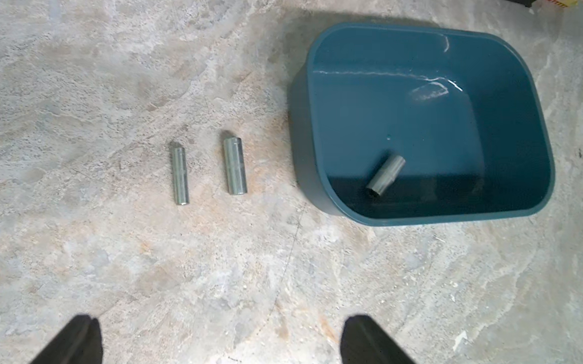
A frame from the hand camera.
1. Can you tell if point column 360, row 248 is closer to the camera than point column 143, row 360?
No
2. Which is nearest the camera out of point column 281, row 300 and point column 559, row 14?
point column 281, row 300
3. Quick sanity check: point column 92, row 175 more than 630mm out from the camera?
No
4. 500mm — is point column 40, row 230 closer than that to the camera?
Yes
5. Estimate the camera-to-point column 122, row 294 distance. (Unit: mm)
258
